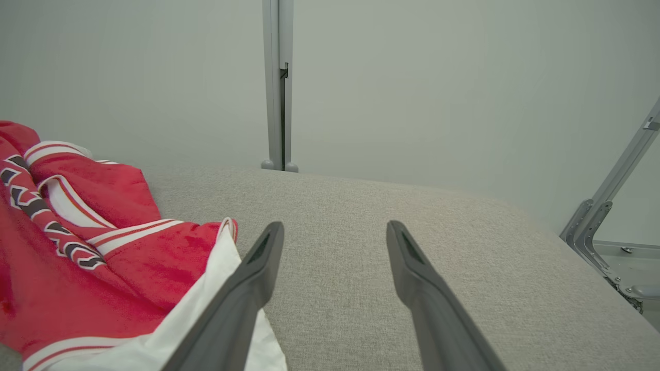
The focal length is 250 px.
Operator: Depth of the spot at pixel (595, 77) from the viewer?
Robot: That's 59.8 centimeters.
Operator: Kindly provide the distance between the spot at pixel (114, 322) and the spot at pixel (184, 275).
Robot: Estimated: 5.1 centimeters.
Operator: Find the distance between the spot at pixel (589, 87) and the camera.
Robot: Roughly 61.1 centimeters.
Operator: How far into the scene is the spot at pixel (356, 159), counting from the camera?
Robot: It's 75.1 centimeters away.
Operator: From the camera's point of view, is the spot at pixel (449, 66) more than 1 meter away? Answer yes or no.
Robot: No.
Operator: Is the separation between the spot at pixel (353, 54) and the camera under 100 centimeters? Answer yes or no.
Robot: Yes.
